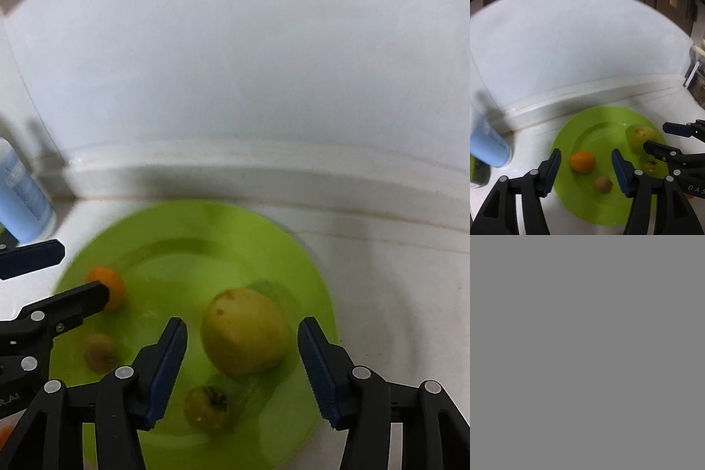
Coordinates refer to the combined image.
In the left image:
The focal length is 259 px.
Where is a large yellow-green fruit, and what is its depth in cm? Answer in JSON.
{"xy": [245, 332], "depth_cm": 12.3}
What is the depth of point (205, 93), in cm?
16.4
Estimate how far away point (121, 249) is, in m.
0.197
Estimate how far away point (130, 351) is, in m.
0.161
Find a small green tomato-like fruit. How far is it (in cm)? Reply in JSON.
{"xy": [205, 409], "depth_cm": 11.8}
